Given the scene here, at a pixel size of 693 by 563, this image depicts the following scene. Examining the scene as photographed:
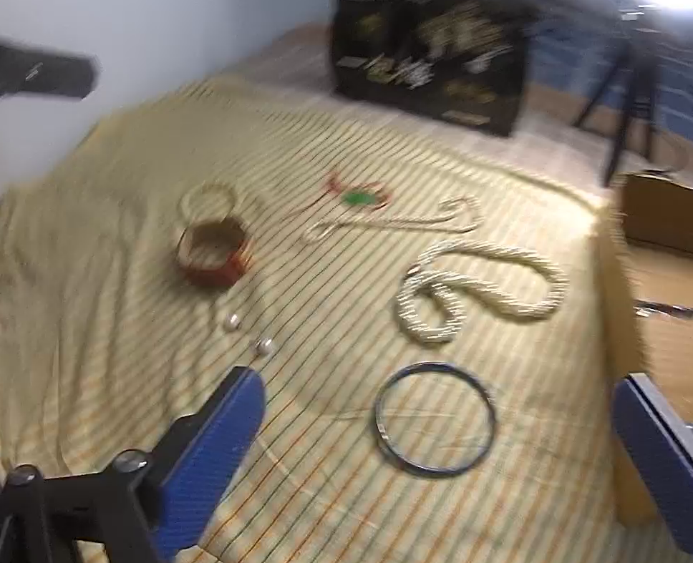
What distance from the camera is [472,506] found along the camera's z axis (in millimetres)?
206

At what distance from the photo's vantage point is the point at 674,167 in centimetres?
43.1

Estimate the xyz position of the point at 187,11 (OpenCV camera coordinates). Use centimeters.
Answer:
(-23.5, -35.0, 48.8)

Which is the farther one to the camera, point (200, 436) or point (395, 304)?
point (395, 304)

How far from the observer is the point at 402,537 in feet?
0.649

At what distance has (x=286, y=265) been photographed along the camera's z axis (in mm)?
324

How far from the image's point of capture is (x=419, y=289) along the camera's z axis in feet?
1.006

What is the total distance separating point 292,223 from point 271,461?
0.192m

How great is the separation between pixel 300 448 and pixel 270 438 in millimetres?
18

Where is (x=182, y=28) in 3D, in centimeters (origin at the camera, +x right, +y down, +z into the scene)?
(-24.1, -32.8, 49.8)

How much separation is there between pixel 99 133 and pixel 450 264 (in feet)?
1.423

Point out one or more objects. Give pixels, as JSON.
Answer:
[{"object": "dark bangle", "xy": [434, 418]}]

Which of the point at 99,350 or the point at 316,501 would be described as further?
the point at 99,350

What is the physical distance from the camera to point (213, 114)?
0.473 metres

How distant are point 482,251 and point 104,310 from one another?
11.60 inches

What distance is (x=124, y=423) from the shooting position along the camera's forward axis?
0.793 ft

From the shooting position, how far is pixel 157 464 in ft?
0.238
